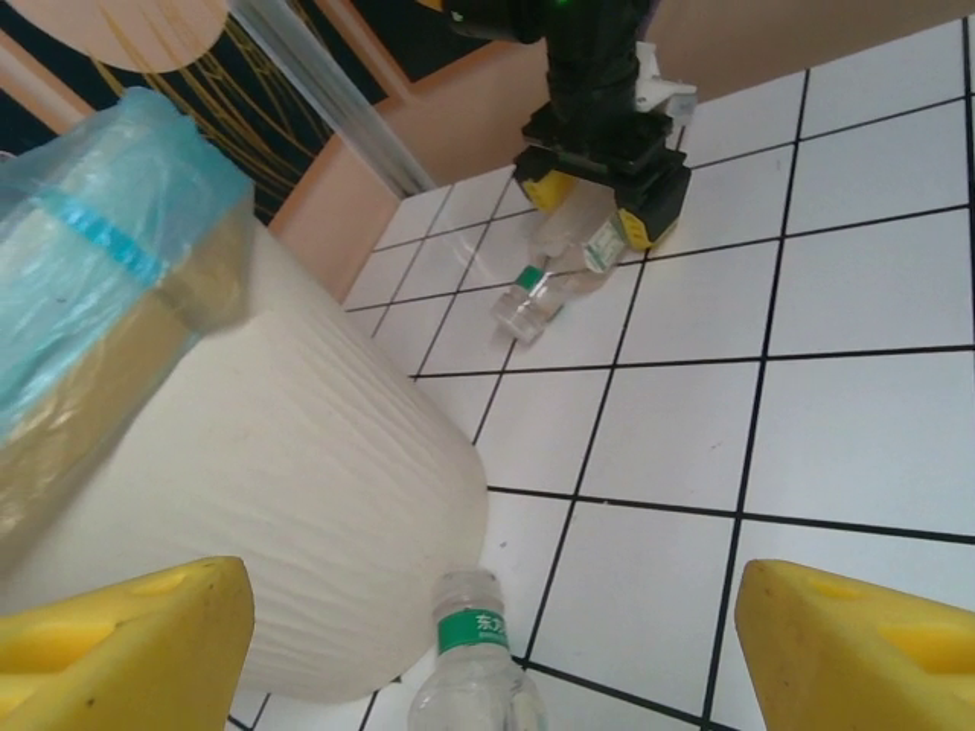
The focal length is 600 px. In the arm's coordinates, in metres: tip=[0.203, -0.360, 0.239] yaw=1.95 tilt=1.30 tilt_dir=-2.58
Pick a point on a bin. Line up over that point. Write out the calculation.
Bin: at (259, 503)
Spot straight below the gripper: below the picture
Offset right in the picture: about -0.164 m
Offset up in the picture: about 0.105 m
Picture right, in the arm's axes = (cos(yaw), sin(yaw)) = (cos(1.95), sin(1.95)) = (-0.370, 0.929)
Picture up, in the arm's axes = (-sin(yaw), cos(yaw)) = (-0.929, -0.370)
Move = offset right * picture right + offset up * picture up = -0.164 * (-0.370, 0.929) + 0.105 * (-0.929, -0.370) = (-0.037, -0.191) m
New position = tip + move = (0.203, -0.360) + (-0.037, -0.191) = (0.166, -0.551) m
Length of the move = sqrt((-0.037)^2 + (-0.191)^2) = 0.195 m
Lined up before moving (within 0.02 m)? 0.195 >= 0.02, so no
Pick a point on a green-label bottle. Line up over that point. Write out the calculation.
Green-label bottle: at (469, 678)
Spot straight below the gripper: below the picture
Offset right in the picture: about -0.133 m
Offset up in the picture: about 0.061 m
Picture right, in the arm's axes = (cos(yaw), sin(yaw)) = (cos(1.95), sin(1.95)) = (-0.370, 0.929)
Picture up, in the arm's axes = (-sin(yaw), cos(yaw)) = (-0.929, -0.370)
Move = offset right * picture right + offset up * picture up = -0.133 * (-0.370, 0.929) + 0.061 * (-0.929, -0.370) = (-0.007, -0.146) m
New position = tip + move = (0.203, -0.360) + (-0.007, -0.146) = (0.196, -0.506) m
Length of the move = sqrt((-0.007)^2 + (-0.146)^2) = 0.146 m
Lined up before moving (within 0.02 m)? 0.146 >= 0.02, so no
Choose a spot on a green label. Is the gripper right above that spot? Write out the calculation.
Green label: at (469, 628)
Spot straight below the gripper: below the picture
Offset right in the picture: about -0.132 m
Offset up in the picture: about 0.085 m
Picture right, in the arm's axes = (cos(yaw), sin(yaw)) = (cos(1.95), sin(1.95)) = (-0.370, 0.929)
Picture up, in the arm's axes = (-sin(yaw), cos(yaw)) = (-0.929, -0.370)
Move = offset right * picture right + offset up * picture up = -0.132 * (-0.370, 0.929) + 0.085 * (-0.929, -0.370) = (-0.030, -0.154) m
New position = tip + move = (0.203, -0.360) + (-0.030, -0.154) = (0.173, -0.514) m
Length of the move = sqrt((-0.030)^2 + (-0.154)^2) = 0.157 m
Lined up (within 0.02 m)? 0.157 >= 0.02, so no
